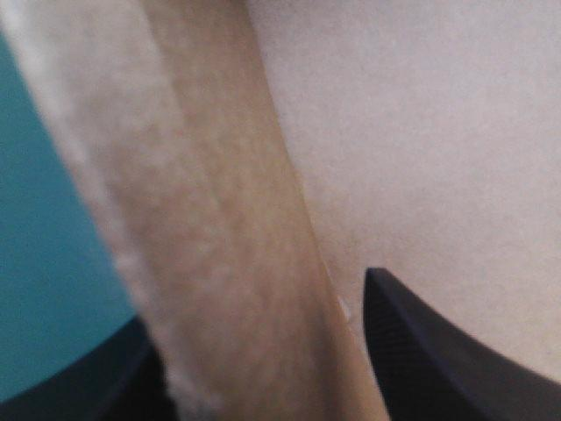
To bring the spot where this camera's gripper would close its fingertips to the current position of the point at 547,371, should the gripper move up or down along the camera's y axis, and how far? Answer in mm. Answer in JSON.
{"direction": "down", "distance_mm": 30}

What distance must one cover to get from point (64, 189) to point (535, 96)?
15.4 cm

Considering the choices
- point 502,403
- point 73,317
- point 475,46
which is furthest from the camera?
point 73,317

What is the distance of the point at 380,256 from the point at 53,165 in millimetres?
116

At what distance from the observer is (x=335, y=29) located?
0.414 feet

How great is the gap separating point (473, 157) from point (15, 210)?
0.518 feet

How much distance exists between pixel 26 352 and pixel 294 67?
156 millimetres

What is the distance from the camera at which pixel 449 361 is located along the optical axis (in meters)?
0.074

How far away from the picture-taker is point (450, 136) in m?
0.130

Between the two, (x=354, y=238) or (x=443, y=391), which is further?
(x=354, y=238)

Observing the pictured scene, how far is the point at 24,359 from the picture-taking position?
0.179 meters

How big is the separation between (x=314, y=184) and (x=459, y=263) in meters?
0.053

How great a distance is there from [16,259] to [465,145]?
0.537ft

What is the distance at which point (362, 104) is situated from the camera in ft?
0.430

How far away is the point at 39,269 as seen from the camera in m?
0.165

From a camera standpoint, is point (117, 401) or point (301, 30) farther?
point (301, 30)

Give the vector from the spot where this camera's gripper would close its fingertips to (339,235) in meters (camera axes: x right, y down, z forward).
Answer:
(0.019, -0.016, 0.020)

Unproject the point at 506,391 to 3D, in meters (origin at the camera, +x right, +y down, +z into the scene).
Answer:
(0.033, 0.030, 0.064)

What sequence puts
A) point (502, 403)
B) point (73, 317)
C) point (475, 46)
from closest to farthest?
point (502, 403), point (475, 46), point (73, 317)

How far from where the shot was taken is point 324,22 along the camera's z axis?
0.126 meters

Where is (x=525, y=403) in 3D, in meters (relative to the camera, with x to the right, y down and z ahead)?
(0.034, 0.030, 0.060)

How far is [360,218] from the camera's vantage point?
13.9 cm

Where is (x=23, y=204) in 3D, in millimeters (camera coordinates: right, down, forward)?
(-92, 6, 158)

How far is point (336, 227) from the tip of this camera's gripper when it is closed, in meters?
0.033

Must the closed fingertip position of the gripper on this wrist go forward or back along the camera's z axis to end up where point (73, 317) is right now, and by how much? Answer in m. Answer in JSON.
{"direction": "forward", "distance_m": 0.050}

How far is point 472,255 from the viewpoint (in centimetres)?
13.9
